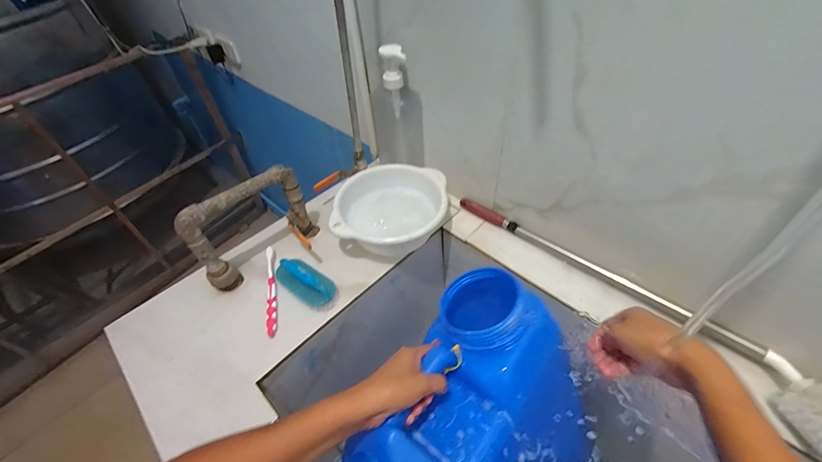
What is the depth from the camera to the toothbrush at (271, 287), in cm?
58.8
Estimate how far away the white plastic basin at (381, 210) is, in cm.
64.6
